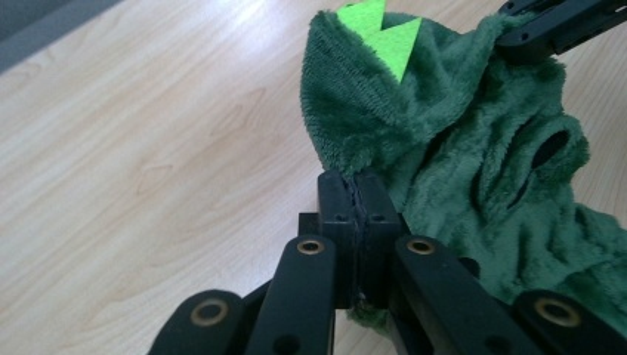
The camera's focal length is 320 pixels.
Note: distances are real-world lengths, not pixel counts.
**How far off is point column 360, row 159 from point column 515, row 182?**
Approx. 8.7 centimeters

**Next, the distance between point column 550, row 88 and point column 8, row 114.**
Approx. 38.1 centimeters

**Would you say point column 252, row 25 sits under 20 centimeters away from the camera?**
Nope

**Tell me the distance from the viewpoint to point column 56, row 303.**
Approx. 20.5 centimeters

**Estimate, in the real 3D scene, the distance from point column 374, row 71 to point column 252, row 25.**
Approx. 24.8 centimeters

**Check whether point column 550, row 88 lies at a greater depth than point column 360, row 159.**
Yep

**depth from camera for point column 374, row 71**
Approx. 9.5 centimeters

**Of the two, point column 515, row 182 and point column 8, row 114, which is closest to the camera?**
Point column 515, row 182

